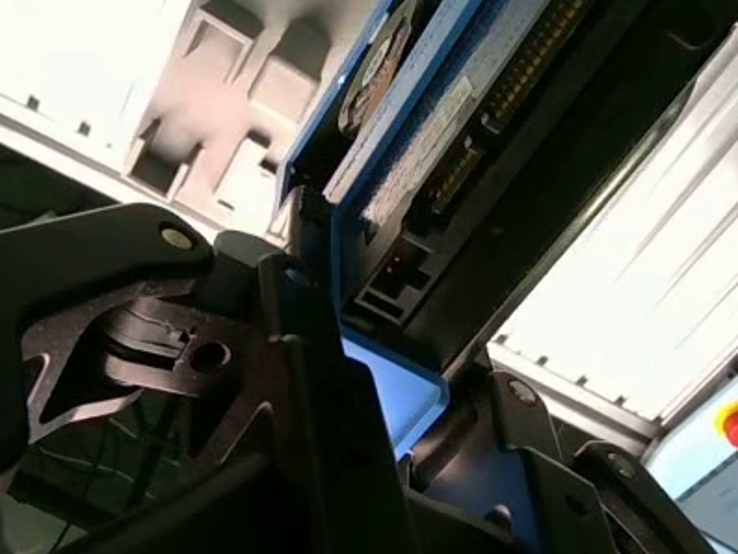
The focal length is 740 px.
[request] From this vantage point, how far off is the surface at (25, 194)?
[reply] I'd say 144.2 cm.
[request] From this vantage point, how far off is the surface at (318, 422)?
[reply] I'd say 8.6 cm.
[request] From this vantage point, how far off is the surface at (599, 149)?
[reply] I'd say 12.0 cm.
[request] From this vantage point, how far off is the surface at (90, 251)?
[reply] I'd say 9.6 cm.
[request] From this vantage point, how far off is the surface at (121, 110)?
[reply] I'd say 51.9 cm.
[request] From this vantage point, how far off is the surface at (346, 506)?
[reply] I'd say 7.7 cm.
